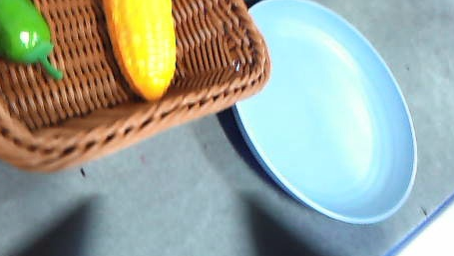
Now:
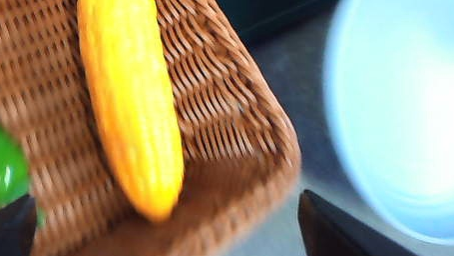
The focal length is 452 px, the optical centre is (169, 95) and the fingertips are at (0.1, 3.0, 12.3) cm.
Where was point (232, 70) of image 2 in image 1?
out of view
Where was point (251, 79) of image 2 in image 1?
[236, 4]
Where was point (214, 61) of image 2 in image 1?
out of view
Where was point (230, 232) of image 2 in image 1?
[212, 101]
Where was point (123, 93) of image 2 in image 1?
out of view
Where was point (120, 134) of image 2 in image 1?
[127, 24]
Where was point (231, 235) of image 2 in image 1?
[212, 105]
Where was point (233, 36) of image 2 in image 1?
out of view
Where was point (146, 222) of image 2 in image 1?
[141, 100]
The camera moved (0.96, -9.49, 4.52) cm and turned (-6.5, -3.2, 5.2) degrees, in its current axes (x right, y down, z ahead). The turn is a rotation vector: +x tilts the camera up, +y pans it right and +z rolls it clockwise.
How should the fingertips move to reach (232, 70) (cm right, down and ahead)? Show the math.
Same point in image 1: out of view, so can't triangulate
Depth ≈ 26.5 cm
Right of the camera = (x − centre x) × depth / focal length = (232 − 169) × 26.5 / 452 = 3.7 cm
Down from the camera = (y − centre y) × depth / focal length = (70 − 95) × 26.5 / 452 = -1.5 cm
From the fingertips = (right, down, depth) − fingertips = (3.7, -1.5, 26.5) − (0.1, 3.0, 12.3) = (3.6, -4.5, 14.2) cm
Is that point where the fingertips would close? no
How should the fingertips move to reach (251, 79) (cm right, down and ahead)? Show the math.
Same point in image 1: (236, 4)
Lens distortion: small
Corrected for the turn = (236, 4) rotated by (6.5, 3.2, -5.2) degrees = (253, -59)
Parallax in y = -59 − 79 = -138 px
Pixels from centre = -59 − 95 = -154 px
Depth = (focal length × move down − pixels from centre × move ahead) / parallax = (452 × (-9.49) − (-154) × 4.52) / (-138) = (-4289.48 − (-696.08)) / (-138) = -3593.4 / (-138) = 26.0 cm
Right of the camera = (x − centre x) × depth / focal length = (251 − 169) × 26.0 / 452 = 4.7 cm
Down from the camera = (y − centre y) × depth / focal length = (79 − 95) × 26.0 / 452 = -0.9 cm
From the fingertips = (right, down, depth) − fingertips = (4.7, -0.9, 26.0) − (0.1, 3.0, 12.3) = (4.6, -3.9, 13.7) cm
Is that point where the fingertips would close? no
